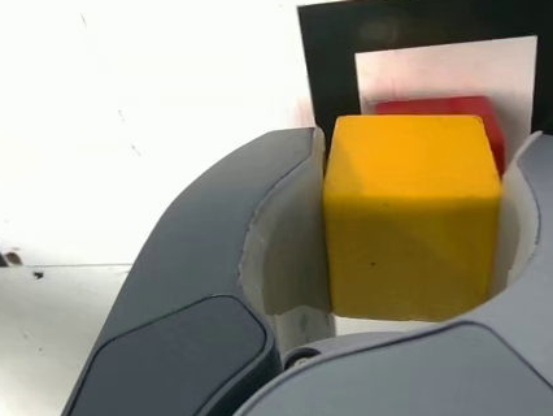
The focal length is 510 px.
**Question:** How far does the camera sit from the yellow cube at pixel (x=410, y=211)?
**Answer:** 0.109 meters.

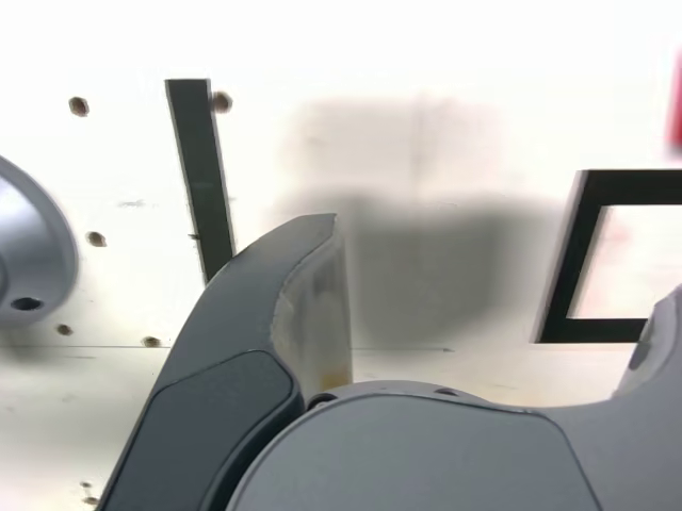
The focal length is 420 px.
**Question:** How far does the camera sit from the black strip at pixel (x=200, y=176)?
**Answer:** 0.200 meters.

